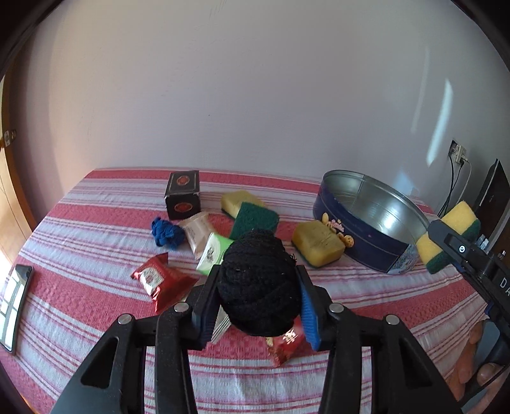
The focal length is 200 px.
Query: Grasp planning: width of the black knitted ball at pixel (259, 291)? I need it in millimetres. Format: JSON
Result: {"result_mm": 41}
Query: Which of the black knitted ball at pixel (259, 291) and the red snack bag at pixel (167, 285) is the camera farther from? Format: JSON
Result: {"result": "red snack bag"}
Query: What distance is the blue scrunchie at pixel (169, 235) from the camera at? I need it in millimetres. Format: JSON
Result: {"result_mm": 240}
